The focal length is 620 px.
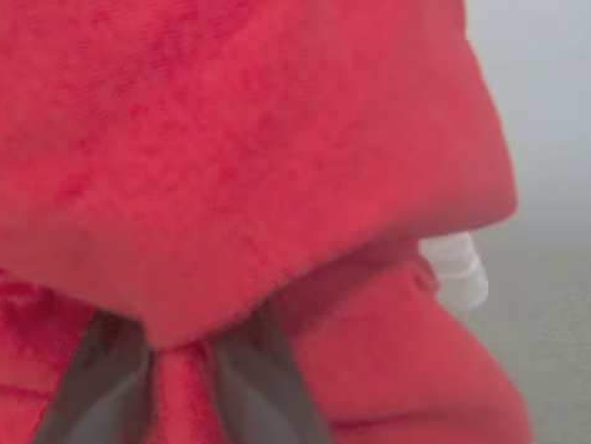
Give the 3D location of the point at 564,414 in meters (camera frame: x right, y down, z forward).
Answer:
(0.129, 0.093, 0.314)

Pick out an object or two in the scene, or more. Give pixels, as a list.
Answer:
- red garment (158, 114)

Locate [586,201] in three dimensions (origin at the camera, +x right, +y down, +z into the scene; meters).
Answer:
(0.241, -0.017, 0.551)

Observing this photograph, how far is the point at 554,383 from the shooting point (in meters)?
0.330

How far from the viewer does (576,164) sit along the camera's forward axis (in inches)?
20.87

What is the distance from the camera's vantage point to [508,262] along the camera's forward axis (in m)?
0.410

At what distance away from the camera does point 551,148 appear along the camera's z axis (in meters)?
0.523

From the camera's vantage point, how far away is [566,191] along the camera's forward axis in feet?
1.797

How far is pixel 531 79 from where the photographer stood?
1.599ft

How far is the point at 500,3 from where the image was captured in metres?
0.454

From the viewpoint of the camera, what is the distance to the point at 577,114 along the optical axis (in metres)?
0.503
